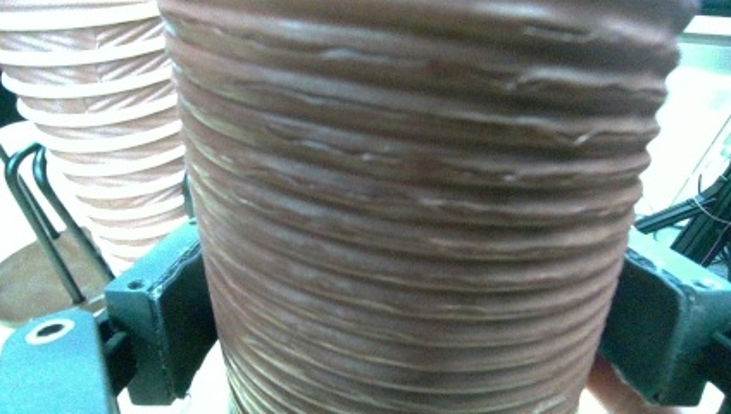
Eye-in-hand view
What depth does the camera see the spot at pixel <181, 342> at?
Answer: Approximately 68 millimeters.
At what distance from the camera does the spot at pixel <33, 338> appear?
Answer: The spot at pixel <33, 338> sits about 57 millimeters away.
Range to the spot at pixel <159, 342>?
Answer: It's roughly 64 millimeters from the lens.
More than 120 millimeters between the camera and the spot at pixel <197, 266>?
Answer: No
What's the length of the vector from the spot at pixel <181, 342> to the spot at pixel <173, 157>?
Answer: It's about 158 millimeters.
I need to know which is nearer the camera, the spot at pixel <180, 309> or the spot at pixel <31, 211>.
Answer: The nearer one is the spot at pixel <180, 309>.
